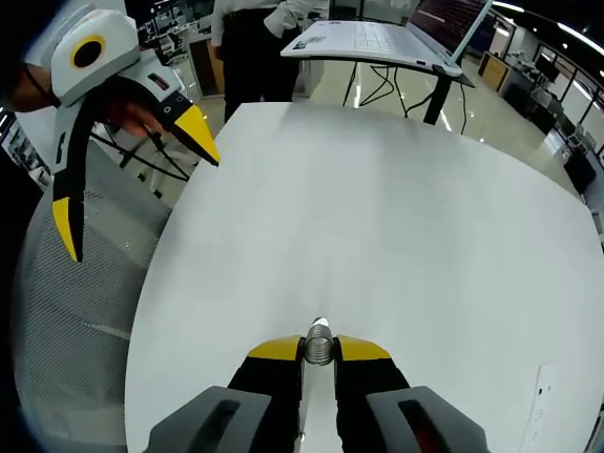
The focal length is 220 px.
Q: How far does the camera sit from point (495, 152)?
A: 330 mm.
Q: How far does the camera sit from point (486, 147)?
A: 335 mm.
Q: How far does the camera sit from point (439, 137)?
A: 341 mm.
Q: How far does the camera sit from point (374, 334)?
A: 189 mm.
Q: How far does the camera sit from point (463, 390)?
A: 143 mm.
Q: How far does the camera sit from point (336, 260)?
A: 231 mm.
